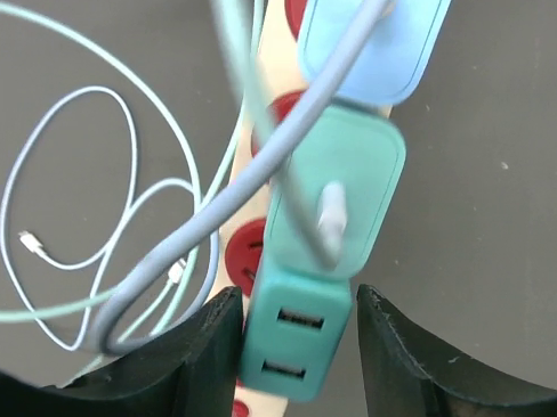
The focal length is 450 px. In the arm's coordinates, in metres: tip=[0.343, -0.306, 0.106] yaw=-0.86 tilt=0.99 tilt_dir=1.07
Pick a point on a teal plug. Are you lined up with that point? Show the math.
Teal plug: pixel (299, 312)
Spot straight below the gripper: (299, 297)
Gap right in the picture ≈ 0.016 m
Gap up in the picture ≈ 0.000 m
Picture right, in the arm's axes = (cos(yaw), sin(yaw)) = (cos(-0.86), sin(-0.86)) = (0.652, -0.758)
Picture up, in the arm's axes = (-sin(yaw), cos(yaw)) = (0.758, 0.652)
Move = gap right × picture right + gap up × picture up = 0.016 × (0.652, -0.758) + 0.000 × (0.758, 0.652) = (0.010, -0.012) m
New position = tip + move = (0.343, -0.306) + (0.010, -0.012) = (0.353, -0.318) m
Distance to move = √(0.010² + (-0.012)²) = 0.016 m
Lined up (within 0.02 m)? 0.016 < 0.02, so yes
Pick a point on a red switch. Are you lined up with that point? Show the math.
Red switch: pixel (243, 250)
Spot straight below the gripper: (299, 297)
Gap right in the picture ≈ -0.022 m
Gap up in the picture ≈ 0.016 m
Picture right, in the arm's axes = (cos(yaw), sin(yaw)) = (cos(-0.86), sin(-0.86)) = (0.652, -0.758)
Picture up, in the arm's axes = (-sin(yaw), cos(yaw)) = (0.758, 0.652)
Move = gap right × picture right + gap up × picture up = -0.022 × (0.652, -0.758) + 0.016 × (0.758, 0.652) = (-0.002, 0.027) m
New position = tip + move = (0.343, -0.306) + (-0.002, 0.027) = (0.341, -0.279) m
Distance to move = √((-0.002)² + 0.027²) = 0.027 m
Lined up (within 0.02 m)? 0.027 ≥ 0.02, so no
